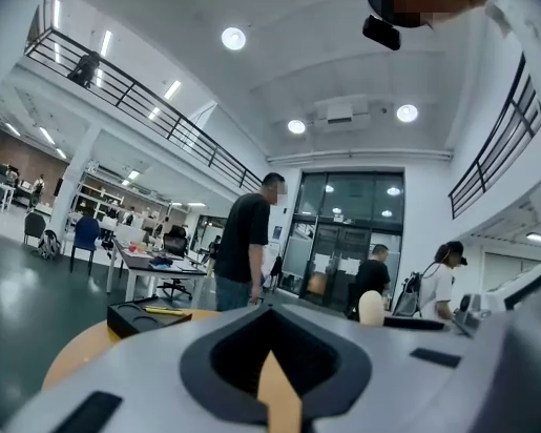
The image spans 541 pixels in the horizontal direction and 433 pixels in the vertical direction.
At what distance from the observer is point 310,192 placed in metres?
5.34

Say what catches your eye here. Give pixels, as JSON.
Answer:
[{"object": "soap", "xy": [366, 307]}]

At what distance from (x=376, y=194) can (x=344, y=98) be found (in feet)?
9.23

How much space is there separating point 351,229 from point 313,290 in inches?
82.03

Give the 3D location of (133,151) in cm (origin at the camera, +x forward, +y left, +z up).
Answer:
(243.7, 264.7, 129.8)

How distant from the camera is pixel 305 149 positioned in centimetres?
512.1

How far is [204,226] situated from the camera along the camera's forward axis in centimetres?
587.6

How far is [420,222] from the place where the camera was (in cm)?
308.7

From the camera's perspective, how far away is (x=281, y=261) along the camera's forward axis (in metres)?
4.63

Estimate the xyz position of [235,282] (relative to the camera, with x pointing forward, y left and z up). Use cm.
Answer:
(103.9, 24.4, -45.8)

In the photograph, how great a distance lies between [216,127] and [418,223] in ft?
19.14

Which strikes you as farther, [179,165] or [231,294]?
[179,165]

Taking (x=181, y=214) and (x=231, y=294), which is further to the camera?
(x=181, y=214)

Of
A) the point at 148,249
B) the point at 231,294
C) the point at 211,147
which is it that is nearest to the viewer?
the point at 231,294

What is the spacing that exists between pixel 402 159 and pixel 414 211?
1637 mm

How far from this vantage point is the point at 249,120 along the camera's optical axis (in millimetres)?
4502

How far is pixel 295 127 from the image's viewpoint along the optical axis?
13.873 ft

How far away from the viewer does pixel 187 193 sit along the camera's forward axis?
4296mm
